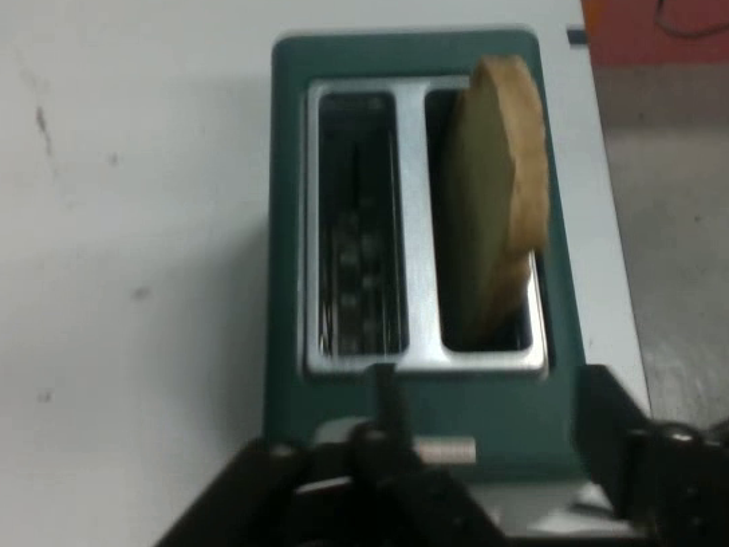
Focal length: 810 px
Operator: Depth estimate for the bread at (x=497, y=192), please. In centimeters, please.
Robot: Roughly 30.9 centimeters.
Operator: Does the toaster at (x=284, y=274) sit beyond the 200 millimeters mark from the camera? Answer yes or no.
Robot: yes
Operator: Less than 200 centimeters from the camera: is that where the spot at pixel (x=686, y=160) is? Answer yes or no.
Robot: yes
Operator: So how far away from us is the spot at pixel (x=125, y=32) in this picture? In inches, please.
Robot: The spot at pixel (x=125, y=32) sits about 23.7 inches away.
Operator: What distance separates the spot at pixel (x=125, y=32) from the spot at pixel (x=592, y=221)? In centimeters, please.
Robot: My estimate is 36.5 centimeters.
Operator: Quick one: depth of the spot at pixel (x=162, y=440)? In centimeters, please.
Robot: 47.4 centimeters, roughly.
